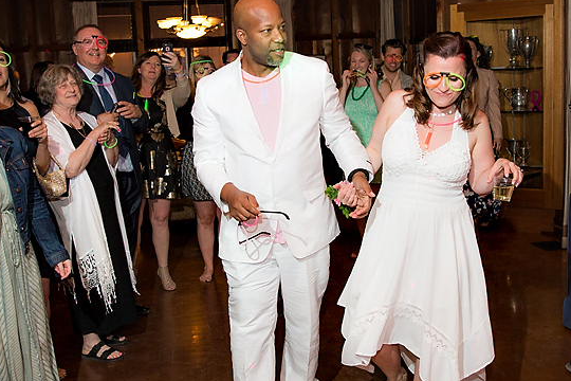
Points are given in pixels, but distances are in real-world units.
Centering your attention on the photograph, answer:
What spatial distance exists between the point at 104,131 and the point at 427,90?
1.77m

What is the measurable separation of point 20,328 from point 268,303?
0.95m

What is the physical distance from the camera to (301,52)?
37.1ft

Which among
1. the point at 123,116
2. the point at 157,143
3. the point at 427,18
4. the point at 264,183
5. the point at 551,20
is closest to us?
the point at 264,183

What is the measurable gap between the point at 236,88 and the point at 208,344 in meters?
1.89

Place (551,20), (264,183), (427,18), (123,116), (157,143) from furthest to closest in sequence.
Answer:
1. (427,18)
2. (551,20)
3. (157,143)
4. (123,116)
5. (264,183)

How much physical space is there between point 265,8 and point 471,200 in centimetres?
429

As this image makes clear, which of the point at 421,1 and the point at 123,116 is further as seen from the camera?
the point at 421,1

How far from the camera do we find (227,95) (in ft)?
8.54

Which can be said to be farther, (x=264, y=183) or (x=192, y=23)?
(x=192, y=23)

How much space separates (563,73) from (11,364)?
5.68m

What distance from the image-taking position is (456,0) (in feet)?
23.3

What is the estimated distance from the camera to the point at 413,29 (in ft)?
31.8

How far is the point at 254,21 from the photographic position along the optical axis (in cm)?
252

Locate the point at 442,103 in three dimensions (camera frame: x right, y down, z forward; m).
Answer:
(0.62, -0.35, 2.64)

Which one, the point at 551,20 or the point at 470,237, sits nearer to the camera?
the point at 470,237

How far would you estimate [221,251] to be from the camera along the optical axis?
8.76 ft

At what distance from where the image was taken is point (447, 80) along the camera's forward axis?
2.58 metres

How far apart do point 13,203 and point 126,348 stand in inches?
62.2

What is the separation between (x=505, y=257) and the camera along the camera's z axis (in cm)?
556

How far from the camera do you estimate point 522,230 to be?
6695 mm

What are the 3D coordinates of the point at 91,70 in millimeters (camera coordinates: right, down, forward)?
(-1197, -744, 4263)

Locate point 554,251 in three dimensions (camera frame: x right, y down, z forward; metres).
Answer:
(2.35, 0.53, 5.73)
